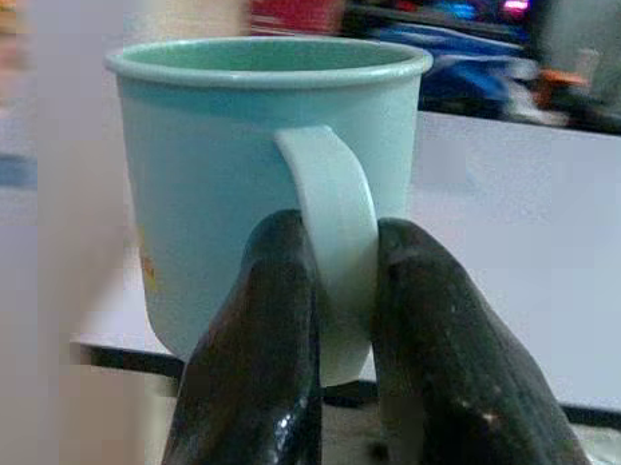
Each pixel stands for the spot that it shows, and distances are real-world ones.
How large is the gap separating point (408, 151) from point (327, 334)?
6.2 cm

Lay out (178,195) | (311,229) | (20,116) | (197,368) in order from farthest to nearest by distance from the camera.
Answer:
(20,116) > (178,195) > (311,229) > (197,368)

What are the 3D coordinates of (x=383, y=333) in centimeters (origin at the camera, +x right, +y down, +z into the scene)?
(1.0, 1.4, 7.7)

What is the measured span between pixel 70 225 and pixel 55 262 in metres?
0.043

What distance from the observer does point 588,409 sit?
329 millimetres

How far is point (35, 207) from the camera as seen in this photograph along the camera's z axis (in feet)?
1.446

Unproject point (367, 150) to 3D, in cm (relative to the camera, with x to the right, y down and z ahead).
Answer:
(1.2, -1.7, 11.4)

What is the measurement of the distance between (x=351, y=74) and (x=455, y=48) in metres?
0.959

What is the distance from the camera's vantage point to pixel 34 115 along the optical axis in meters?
0.399

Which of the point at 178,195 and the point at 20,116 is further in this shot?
the point at 20,116

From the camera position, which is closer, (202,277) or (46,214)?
(202,277)

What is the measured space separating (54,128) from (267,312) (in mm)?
396

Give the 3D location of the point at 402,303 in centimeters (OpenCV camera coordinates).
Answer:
(1.2, 0.9, 7.0)

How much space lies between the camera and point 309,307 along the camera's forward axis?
0.069m

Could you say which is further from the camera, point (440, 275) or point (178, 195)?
point (178, 195)

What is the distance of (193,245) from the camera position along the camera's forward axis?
0.403ft

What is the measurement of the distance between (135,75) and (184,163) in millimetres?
21

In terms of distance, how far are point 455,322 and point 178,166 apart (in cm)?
7.2

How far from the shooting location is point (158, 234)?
0.425 ft

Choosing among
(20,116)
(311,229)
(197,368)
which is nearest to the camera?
(197,368)

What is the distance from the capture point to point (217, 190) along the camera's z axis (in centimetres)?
11.2

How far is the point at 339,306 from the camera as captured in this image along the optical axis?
0.276ft

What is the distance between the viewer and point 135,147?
0.125m
